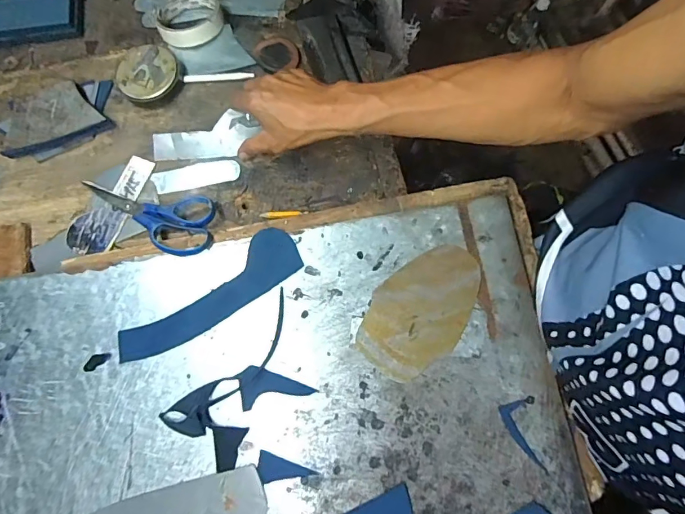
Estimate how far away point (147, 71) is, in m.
0.536
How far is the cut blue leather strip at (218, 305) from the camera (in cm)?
46.6
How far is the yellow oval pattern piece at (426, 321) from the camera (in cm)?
45.2
